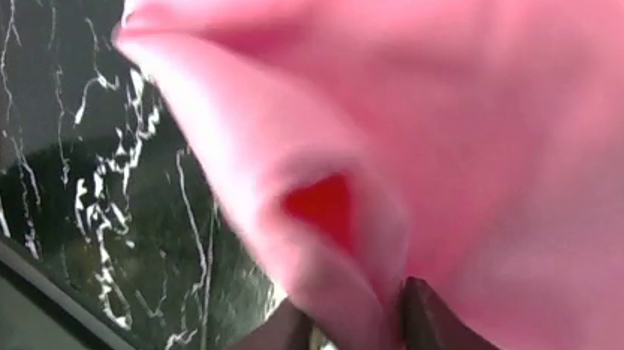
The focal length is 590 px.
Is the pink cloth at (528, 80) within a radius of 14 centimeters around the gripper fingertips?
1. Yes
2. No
1
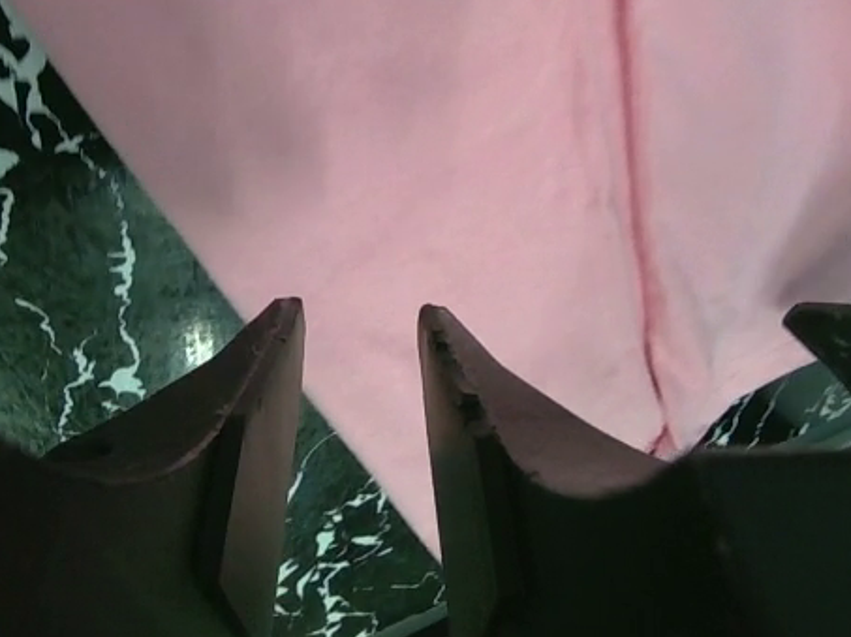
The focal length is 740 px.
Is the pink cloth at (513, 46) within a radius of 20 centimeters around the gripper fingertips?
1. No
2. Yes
2
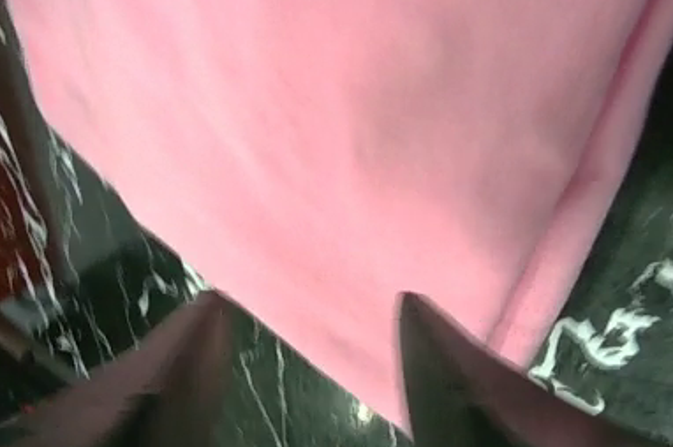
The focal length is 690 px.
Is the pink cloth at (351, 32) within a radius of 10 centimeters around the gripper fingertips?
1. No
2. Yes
2
